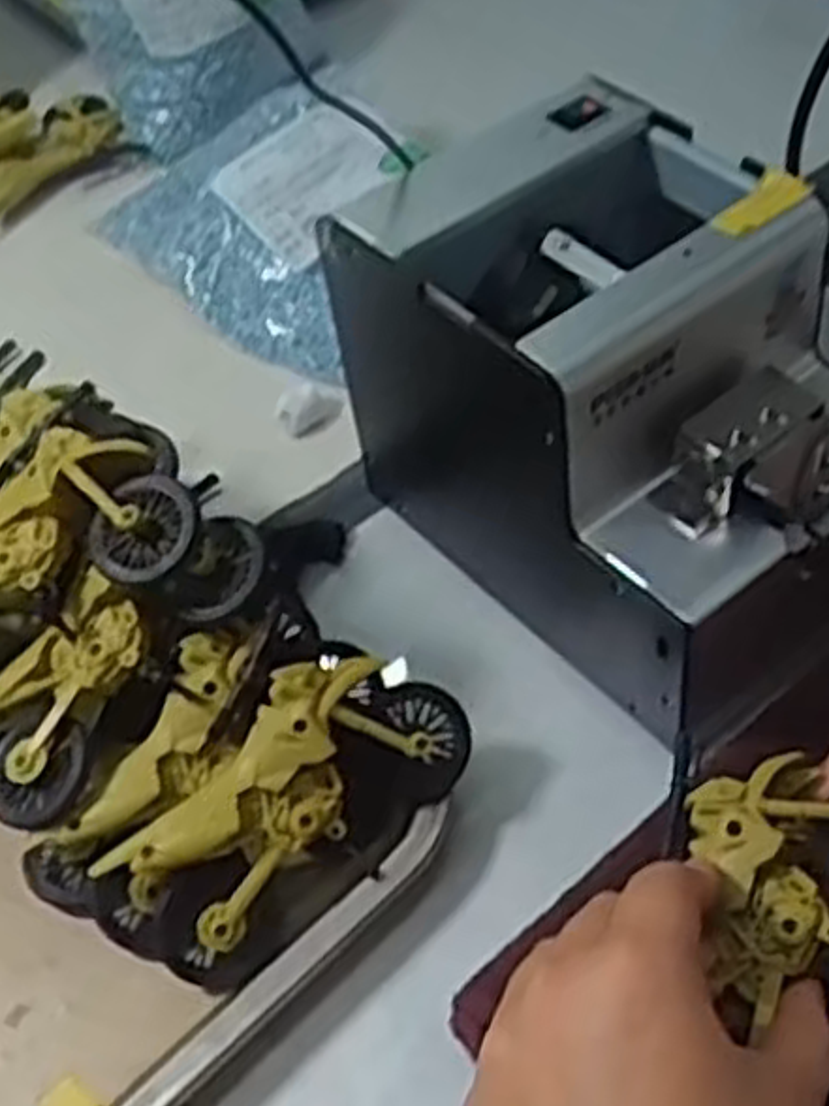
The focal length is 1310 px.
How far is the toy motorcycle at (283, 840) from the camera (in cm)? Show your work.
Edges: (430, 684), (172, 973)
Real span ≈ 12.4 cm
Apparent span = √((430 - 172)² + (973 - 684)²) = 387 px
Depth = focal length × real span / apparent span = 1310 × 12.4 / 387 = 42.0 cm
